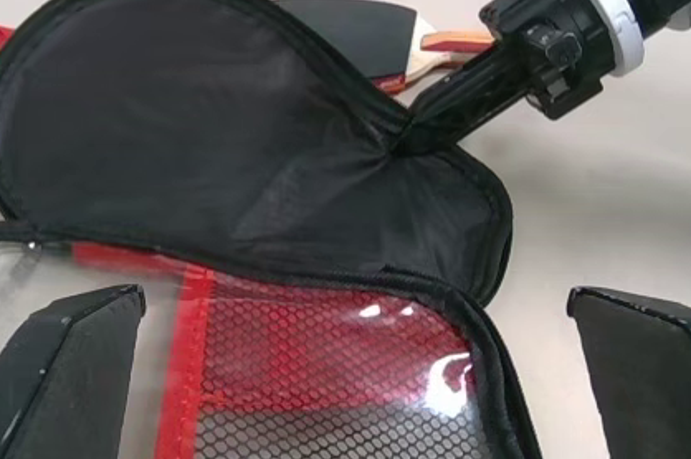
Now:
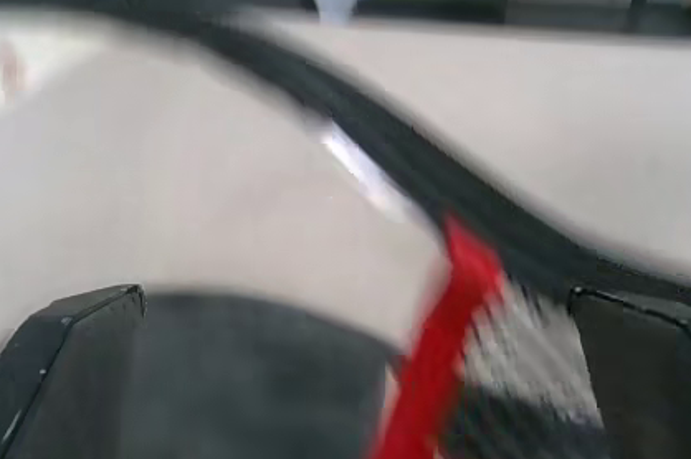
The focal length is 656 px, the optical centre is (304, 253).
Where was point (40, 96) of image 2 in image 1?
out of view
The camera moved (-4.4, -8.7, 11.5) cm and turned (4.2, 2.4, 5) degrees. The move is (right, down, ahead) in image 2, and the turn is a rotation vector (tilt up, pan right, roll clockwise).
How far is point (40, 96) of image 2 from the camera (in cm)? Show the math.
Match in image 1: out of view, so can't triangulate
Estimated depth ≈ 50.4 cm
